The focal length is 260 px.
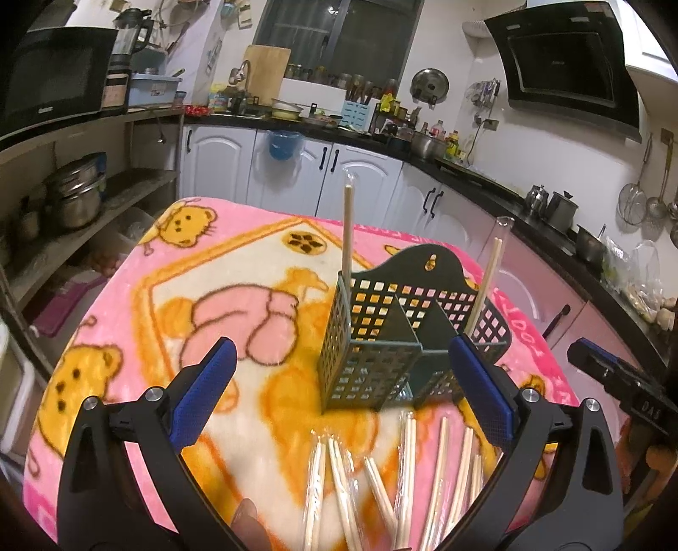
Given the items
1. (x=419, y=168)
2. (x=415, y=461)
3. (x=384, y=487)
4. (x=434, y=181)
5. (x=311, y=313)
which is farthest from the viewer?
(x=419, y=168)

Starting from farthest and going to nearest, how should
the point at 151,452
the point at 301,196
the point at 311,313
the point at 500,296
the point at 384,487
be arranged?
the point at 301,196 → the point at 500,296 → the point at 311,313 → the point at 384,487 → the point at 151,452

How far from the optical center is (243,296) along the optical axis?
345 mm

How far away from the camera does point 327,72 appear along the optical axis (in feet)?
4.98

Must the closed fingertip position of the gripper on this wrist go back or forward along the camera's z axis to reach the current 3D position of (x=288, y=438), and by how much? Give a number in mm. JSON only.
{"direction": "forward", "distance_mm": 70}

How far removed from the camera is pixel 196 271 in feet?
1.18

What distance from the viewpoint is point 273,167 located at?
1298 millimetres

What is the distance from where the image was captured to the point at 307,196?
1423 mm

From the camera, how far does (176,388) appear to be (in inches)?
2.69

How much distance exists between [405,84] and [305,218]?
65.60 inches

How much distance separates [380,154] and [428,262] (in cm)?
125.4

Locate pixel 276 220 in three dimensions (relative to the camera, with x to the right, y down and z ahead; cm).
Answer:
(-14.1, -11.1, 56.8)

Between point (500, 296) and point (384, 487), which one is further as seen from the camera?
point (500, 296)

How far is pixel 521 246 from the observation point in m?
0.58

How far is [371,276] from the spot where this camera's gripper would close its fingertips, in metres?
0.12

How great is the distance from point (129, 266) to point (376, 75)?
2003 mm

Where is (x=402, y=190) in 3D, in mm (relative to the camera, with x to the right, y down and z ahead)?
(348, -439, 1361)

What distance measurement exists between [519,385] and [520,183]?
1.27m

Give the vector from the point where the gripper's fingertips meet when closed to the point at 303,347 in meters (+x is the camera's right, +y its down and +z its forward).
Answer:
(-0.042, 0.057, 0.168)

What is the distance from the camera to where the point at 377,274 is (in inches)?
9.50

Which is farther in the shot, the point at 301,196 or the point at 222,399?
the point at 301,196

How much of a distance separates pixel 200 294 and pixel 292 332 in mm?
140

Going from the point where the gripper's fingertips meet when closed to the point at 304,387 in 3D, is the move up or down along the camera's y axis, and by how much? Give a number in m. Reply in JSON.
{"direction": "down", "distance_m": 0.088}

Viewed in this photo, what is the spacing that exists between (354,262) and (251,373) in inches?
11.99

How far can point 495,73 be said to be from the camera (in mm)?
1209

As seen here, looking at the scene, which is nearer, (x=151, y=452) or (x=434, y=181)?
(x=151, y=452)

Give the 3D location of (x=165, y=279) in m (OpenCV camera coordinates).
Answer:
(-0.254, 0.014, 0.323)
